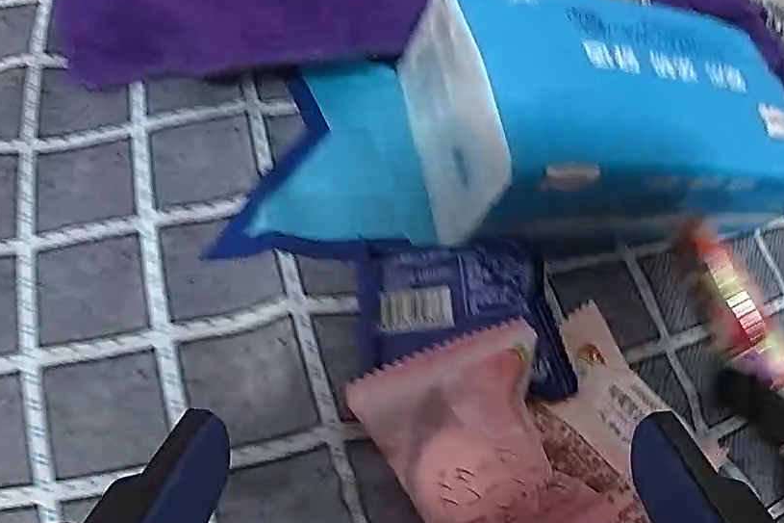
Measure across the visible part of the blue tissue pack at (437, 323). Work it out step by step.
Real size ≈ 5.9 cm
Edges: (360, 326), (554, 319)
Apparent size = sqrt((554 - 360)^2 + (326 - 319)^2) = 194 px
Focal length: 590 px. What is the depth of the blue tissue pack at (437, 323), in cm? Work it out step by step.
Depth = focal length * real size / apparent size = 590 * 5.9 / 194 = 17.9 cm
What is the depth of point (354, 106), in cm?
21.5
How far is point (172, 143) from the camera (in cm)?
18.6
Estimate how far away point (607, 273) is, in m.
0.213
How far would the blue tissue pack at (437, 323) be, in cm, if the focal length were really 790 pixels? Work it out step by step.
Depth = focal length * real size / apparent size = 790 * 5.9 / 194 = 24.0 cm
